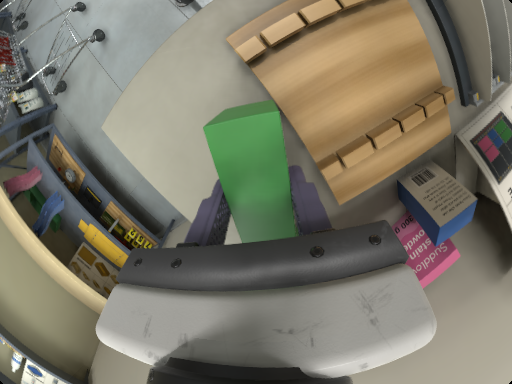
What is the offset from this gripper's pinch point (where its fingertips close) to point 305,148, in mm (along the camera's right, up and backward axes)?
(53, 41, -56)

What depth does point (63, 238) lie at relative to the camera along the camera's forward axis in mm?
937

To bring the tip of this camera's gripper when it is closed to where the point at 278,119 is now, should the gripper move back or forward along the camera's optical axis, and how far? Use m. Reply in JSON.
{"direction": "back", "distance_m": 0.052}

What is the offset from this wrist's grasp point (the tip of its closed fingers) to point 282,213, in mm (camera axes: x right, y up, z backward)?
(16, -23, 16)

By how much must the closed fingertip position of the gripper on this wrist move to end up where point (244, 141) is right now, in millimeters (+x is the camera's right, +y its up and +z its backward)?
(-10, 21, 44)

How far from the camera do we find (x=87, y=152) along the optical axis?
43.43 inches

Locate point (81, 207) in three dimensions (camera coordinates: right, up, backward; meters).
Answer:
(-1.007, -0.089, -0.778)

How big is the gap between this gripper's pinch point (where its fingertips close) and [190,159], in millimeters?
112

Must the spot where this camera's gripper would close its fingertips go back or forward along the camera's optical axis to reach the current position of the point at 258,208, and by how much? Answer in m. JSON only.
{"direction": "back", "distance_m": 0.018}

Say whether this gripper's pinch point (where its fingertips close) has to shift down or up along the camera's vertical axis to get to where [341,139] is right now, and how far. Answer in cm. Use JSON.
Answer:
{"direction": "up", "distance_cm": 5.0}

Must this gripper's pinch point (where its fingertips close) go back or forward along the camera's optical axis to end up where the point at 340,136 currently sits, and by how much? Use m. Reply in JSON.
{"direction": "forward", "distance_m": 0.038}

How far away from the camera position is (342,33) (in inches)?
5.08

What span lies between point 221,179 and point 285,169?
0.136 feet

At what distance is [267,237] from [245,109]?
99 mm

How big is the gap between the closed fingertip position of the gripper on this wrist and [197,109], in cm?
11.1

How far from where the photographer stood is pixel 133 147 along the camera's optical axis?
21.2 centimetres

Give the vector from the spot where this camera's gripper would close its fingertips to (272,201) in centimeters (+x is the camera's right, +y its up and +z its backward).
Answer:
(0.8, -1.4, 2.2)

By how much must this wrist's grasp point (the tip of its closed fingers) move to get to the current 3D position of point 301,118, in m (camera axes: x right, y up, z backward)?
(0.044, 0.067, -0.030)

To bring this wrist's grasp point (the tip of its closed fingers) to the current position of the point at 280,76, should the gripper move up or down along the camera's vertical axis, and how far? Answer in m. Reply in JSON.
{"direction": "up", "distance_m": 0.103}

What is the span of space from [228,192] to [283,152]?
0.149ft
